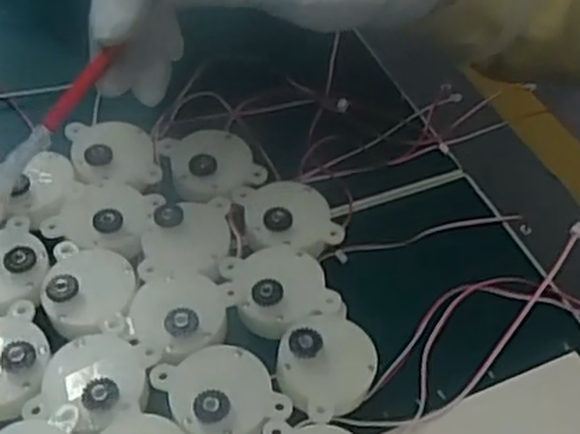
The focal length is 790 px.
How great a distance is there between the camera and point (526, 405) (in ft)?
0.911

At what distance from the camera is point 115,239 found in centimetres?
28.6

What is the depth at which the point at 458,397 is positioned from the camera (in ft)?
0.917

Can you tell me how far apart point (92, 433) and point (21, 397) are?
28 mm

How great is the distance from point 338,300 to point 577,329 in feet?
0.311

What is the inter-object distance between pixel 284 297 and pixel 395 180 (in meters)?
0.098

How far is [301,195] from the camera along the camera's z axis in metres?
0.304

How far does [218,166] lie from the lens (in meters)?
0.309

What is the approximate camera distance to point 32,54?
38.4 cm

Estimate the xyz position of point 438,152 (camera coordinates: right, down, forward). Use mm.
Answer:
(66, -29, 355)

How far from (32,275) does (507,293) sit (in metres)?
0.172

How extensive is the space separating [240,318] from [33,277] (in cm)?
7.4

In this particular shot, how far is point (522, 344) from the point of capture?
293 mm

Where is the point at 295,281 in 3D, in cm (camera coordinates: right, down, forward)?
(0.2, 2.2, 27.6)

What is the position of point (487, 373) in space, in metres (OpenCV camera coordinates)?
(0.071, 0.057, 0.285)

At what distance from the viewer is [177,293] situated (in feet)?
0.895

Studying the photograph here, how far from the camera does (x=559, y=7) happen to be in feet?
1.220

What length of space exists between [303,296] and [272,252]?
0.023m

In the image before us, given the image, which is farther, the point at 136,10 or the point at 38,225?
the point at 38,225
